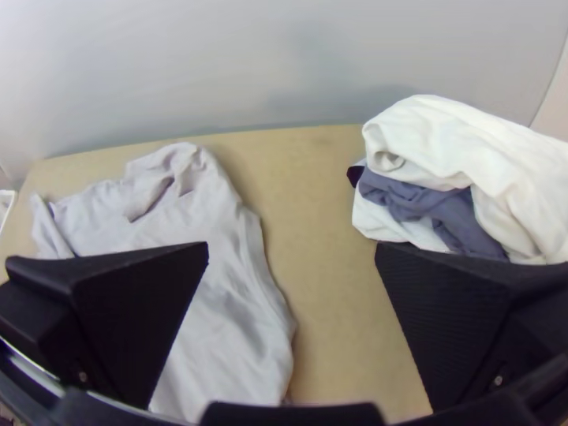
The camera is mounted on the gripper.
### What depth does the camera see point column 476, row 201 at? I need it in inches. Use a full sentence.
The z-distance from the camera to point column 476, row 201 is 7.5in.

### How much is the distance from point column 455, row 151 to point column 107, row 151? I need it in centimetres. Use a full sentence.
The distance of point column 455, row 151 from point column 107, row 151 is about 66.0cm.

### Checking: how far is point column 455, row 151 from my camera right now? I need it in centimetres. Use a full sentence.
From the viewpoint of this photo, point column 455, row 151 is 18.5cm away.

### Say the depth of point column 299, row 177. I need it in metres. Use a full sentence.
The z-distance from the camera to point column 299, row 177 is 0.412m.

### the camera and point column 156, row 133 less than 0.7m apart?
yes

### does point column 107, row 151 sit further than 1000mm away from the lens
no

